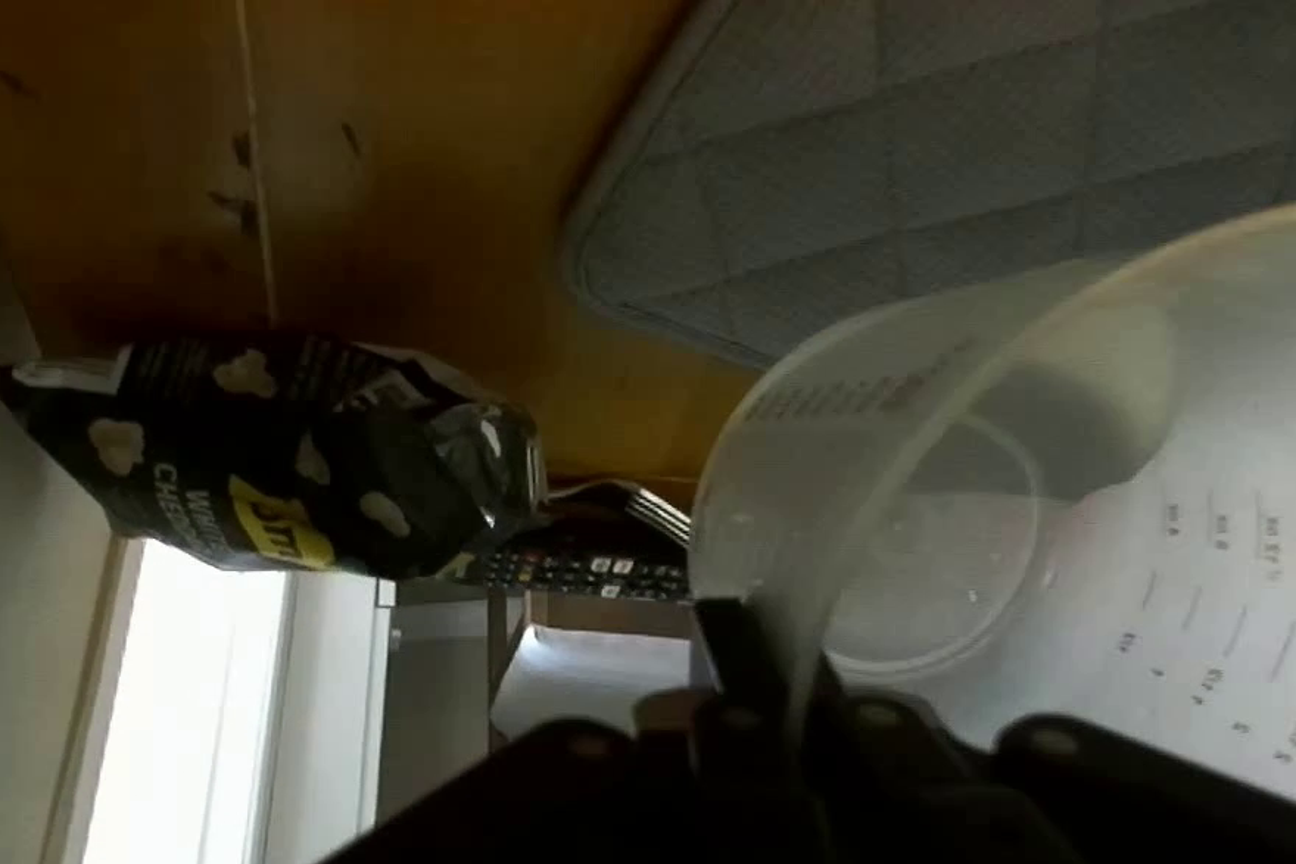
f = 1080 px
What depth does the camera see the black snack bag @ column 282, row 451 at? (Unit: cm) 33.8
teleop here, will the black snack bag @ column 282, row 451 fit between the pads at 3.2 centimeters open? no
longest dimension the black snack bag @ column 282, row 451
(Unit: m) 0.161
